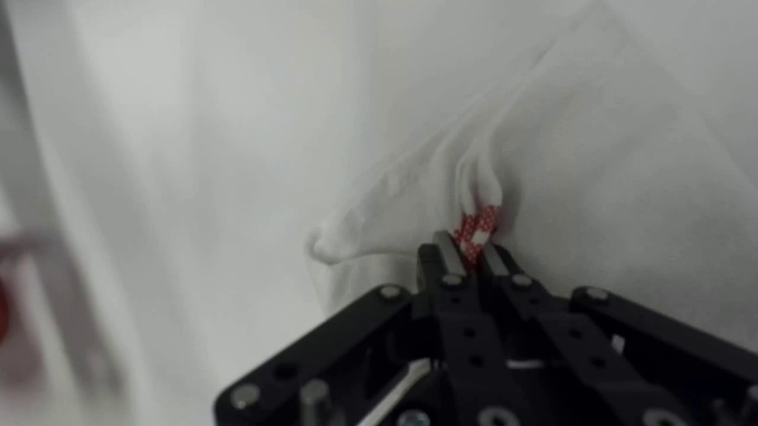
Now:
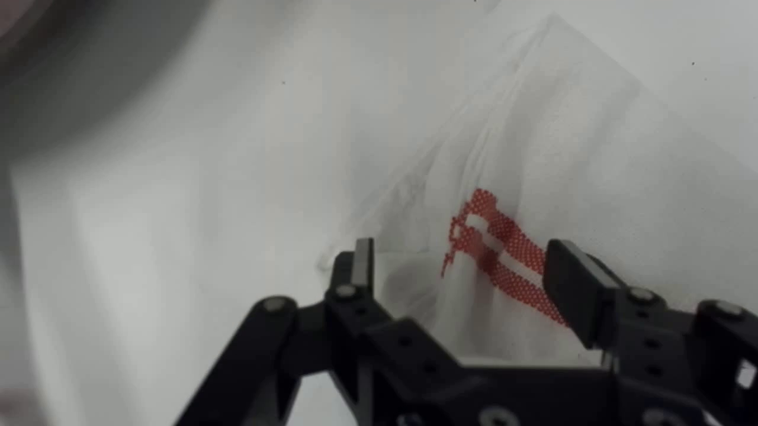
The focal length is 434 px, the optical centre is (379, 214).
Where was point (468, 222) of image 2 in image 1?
moved
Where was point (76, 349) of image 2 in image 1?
[92, 185]
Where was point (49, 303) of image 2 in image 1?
[56, 132]
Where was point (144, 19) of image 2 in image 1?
out of view
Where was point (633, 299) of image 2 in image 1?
on the gripper
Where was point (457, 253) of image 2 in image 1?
moved
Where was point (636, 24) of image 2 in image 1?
out of view
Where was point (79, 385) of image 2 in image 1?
[99, 223]
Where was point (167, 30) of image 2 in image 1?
out of view
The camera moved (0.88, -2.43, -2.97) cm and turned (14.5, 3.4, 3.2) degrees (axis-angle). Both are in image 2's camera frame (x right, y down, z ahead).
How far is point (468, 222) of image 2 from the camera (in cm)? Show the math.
In image 1: it moved, so can't triangulate
Estimated depth: about 19.0 cm
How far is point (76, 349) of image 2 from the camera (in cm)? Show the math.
In image 1: (92, 185)
Lens distortion: small
Corrected for the turn = (92, 185) rotated by (-14.5, -3.4, -3.2) degrees = (49, 315)
Parallax in y = 315 - 349 = -34 px
Pixels from centre = 315 - 214 = 101 px
Depth = (focal length * move down - pixels from centre * move ahead) / parallax = (434 * (-2.43) - 101 * (-2.97)) / (-34) = (-1054.62 - (-299.97)) / (-34) = -754.65 / (-34) = 22.2 cm
